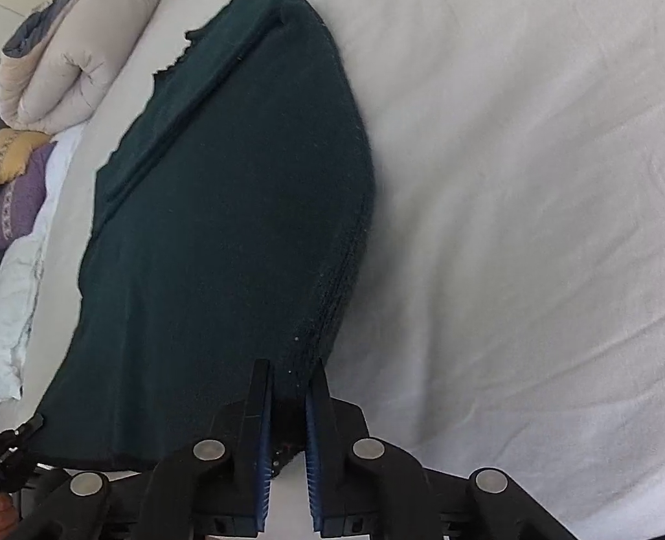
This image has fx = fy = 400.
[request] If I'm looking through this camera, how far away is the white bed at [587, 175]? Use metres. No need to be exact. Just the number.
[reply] 0.12
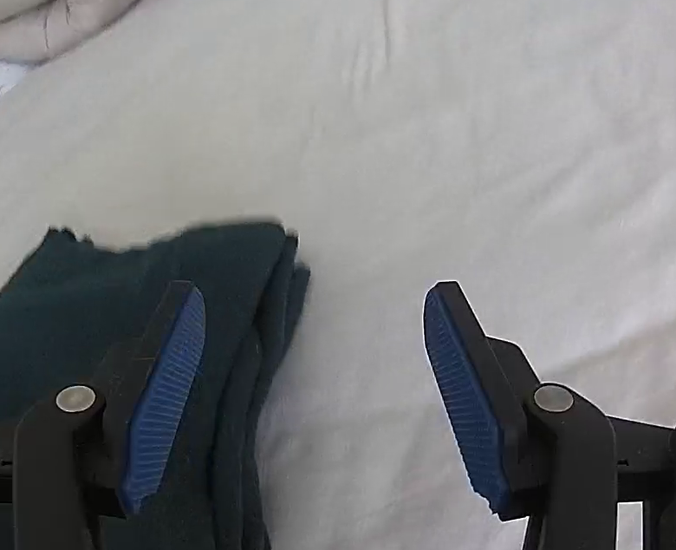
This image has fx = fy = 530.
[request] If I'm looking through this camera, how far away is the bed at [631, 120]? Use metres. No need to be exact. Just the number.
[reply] 0.31
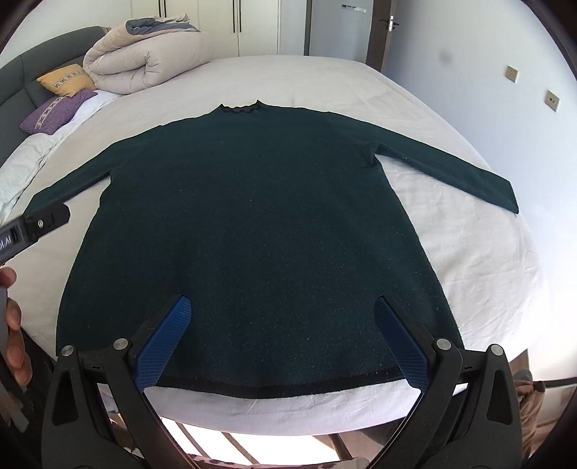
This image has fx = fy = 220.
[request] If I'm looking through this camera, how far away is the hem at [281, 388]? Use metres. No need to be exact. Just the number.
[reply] 0.16
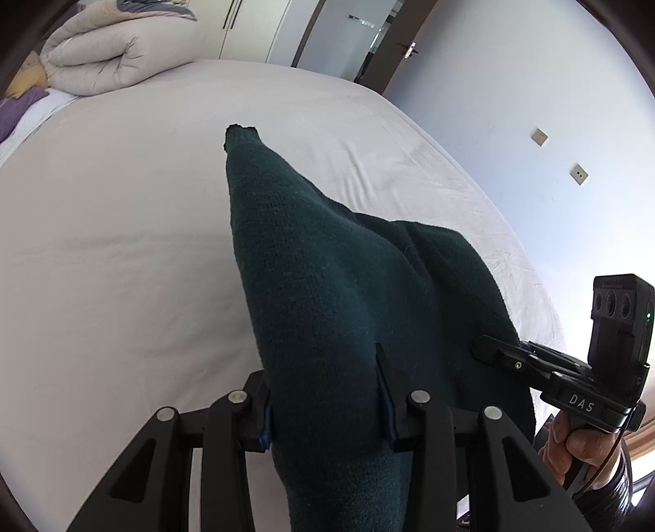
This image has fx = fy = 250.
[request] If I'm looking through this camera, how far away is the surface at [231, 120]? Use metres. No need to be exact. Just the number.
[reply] 0.39
